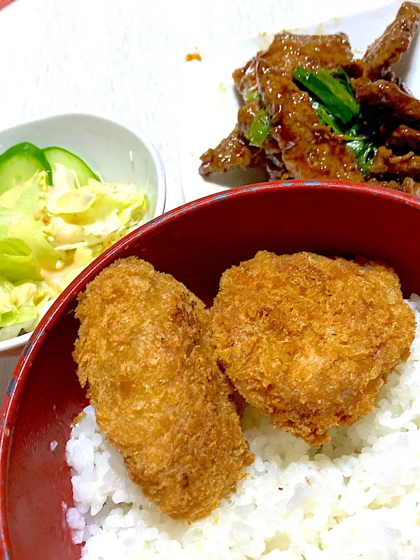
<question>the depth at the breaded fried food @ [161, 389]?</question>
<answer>Around 20.5 cm.</answer>
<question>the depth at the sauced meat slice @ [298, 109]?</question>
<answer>Around 28.5 cm.</answer>
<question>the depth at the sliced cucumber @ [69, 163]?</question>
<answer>Around 31.7 cm.</answer>
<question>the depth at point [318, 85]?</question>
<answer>Around 29.8 cm.</answer>
